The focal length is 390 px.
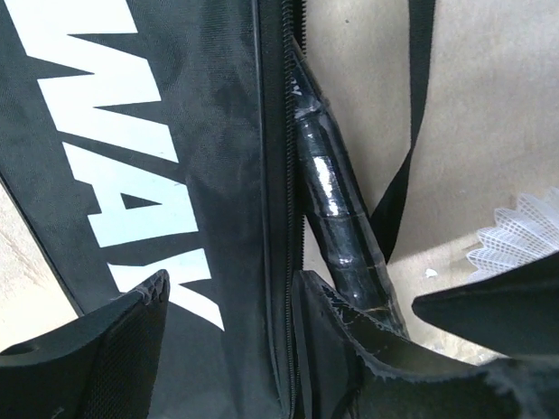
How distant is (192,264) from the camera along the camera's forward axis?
0.18 metres

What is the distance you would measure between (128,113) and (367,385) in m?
0.14

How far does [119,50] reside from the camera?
0.14 metres

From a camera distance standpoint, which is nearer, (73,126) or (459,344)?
(73,126)

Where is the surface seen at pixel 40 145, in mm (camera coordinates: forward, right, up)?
(160, -102, 27)

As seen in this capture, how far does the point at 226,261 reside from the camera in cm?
17.5

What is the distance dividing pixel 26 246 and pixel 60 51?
0.344 ft

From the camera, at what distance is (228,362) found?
7.79 inches

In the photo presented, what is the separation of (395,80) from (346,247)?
2.81 inches

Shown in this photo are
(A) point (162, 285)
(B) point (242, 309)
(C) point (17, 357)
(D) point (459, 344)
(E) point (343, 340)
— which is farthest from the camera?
(D) point (459, 344)

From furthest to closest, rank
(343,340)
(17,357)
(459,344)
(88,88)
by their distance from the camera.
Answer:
(459,344) > (88,88) > (343,340) > (17,357)

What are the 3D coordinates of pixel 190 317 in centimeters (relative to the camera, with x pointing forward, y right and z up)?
(19.1, -4.5, -5.4)

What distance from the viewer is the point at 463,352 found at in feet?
0.73

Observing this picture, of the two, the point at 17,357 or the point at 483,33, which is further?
the point at 483,33

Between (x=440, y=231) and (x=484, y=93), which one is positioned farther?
(x=440, y=231)

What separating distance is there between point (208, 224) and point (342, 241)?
0.191ft

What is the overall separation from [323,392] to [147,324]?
2.02 inches

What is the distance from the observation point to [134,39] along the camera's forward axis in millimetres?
142

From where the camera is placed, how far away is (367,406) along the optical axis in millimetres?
63

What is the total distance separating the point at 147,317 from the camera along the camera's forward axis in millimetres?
107

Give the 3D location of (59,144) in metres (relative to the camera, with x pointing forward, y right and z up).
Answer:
(0.160, -0.094, 0.027)

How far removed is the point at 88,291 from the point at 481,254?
0.19m

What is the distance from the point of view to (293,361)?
18.8 centimetres
